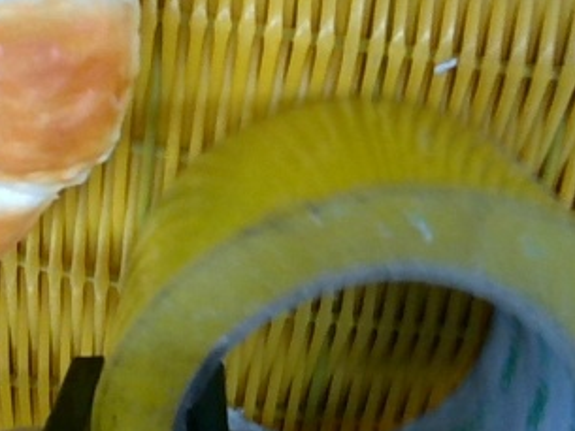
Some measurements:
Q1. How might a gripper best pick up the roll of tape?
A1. Put one finger inside the hole and the other outside, then pinch the wall of the roll gently.

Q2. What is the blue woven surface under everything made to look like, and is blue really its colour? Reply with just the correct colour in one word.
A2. Yellow

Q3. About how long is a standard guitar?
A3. A standard full-size acoustic guitar is about one metre long.

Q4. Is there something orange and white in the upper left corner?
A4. Yes, a piece of something orange and white sits at the upper left.

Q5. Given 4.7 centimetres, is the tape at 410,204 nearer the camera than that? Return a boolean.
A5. False

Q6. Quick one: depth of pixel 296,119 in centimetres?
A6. 15.4 centimetres from the camera.

